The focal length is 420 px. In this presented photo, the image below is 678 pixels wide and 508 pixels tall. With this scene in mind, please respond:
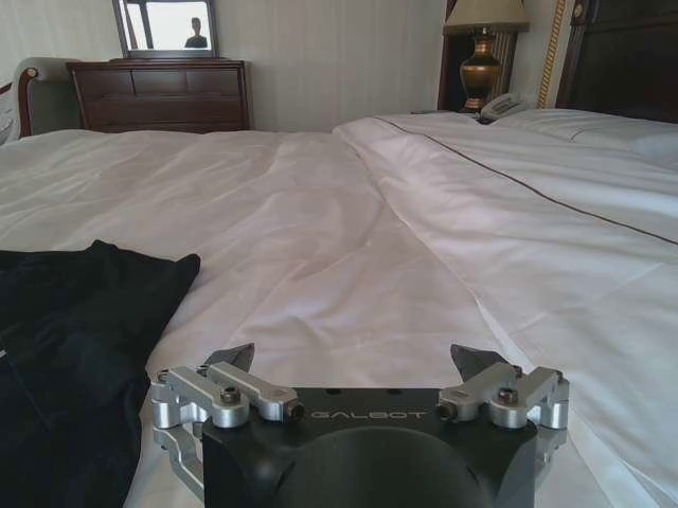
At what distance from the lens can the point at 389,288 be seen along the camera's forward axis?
1.556 ft

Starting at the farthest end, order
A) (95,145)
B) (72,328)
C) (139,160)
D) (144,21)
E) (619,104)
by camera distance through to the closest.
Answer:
(144,21) → (619,104) → (95,145) → (139,160) → (72,328)

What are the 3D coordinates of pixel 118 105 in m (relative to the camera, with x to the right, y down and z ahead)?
(-1.495, -1.060, 2.839)

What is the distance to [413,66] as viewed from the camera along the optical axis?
3.364m

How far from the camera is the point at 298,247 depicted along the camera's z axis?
59.7cm

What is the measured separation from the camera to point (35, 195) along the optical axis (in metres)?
0.800

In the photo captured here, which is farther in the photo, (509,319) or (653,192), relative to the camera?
(653,192)

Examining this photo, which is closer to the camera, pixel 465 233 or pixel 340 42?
pixel 465 233

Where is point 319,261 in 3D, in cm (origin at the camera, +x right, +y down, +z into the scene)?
(-1.9, 0.5, 53.9)

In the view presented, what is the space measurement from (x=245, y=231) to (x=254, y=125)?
3026 mm

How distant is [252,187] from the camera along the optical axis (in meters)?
0.835

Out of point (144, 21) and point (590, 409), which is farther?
point (144, 21)

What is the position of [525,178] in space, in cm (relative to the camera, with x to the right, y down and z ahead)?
(28.1, -11.7, 60.5)

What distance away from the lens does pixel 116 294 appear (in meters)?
0.483

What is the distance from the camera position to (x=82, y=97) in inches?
110.08

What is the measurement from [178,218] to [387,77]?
3.122 metres

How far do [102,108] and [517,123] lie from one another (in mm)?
2694

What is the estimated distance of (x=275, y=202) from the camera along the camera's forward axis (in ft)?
2.489

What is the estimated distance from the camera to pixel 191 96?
2.859 metres

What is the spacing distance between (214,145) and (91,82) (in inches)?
84.79

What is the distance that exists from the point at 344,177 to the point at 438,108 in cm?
288.7

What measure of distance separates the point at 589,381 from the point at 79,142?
154.1 centimetres

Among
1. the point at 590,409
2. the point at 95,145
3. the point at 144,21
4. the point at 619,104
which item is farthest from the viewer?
the point at 144,21
